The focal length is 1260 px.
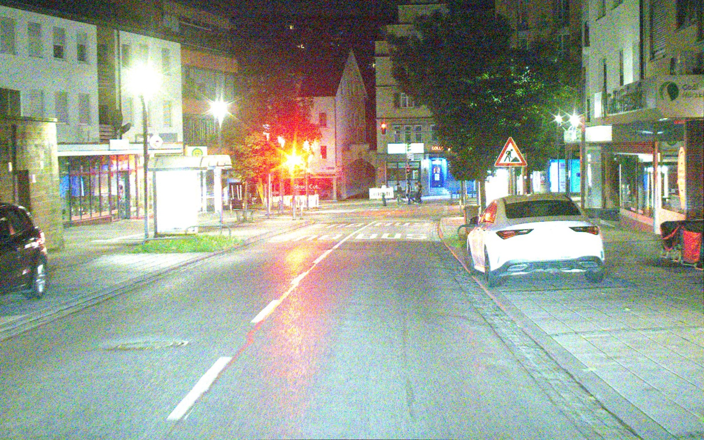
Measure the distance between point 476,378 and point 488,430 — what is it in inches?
92.8

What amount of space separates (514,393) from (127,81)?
5646 centimetres

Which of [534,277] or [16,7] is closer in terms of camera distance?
[534,277]

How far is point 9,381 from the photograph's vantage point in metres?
10.7

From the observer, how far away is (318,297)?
18.8 metres

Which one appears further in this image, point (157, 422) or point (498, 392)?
point (498, 392)

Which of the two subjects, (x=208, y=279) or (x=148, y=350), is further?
(x=208, y=279)

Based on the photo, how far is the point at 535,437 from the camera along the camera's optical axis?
8.27 metres

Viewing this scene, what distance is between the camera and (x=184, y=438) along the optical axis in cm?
790

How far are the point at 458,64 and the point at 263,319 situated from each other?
1972cm

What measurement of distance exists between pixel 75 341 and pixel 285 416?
5.64 m

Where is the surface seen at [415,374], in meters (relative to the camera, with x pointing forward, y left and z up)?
(10.91, -0.57, -1.37)

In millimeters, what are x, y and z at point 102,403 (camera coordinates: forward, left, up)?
(9262, 1822, -1380)

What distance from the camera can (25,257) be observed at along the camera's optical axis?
17320mm

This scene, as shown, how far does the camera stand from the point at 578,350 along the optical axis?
41.4 feet

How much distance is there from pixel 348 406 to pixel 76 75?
169 feet

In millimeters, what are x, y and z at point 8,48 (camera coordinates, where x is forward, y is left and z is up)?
(52197, 14182, 6904)

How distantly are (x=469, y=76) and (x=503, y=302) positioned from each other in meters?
16.3

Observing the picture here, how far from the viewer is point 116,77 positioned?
207 feet

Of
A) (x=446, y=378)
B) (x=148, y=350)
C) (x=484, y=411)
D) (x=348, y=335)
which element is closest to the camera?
(x=484, y=411)

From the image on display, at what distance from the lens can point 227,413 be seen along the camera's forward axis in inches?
351

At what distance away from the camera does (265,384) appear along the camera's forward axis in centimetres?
1023

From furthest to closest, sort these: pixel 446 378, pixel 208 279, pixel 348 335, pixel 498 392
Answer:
1. pixel 208 279
2. pixel 348 335
3. pixel 446 378
4. pixel 498 392
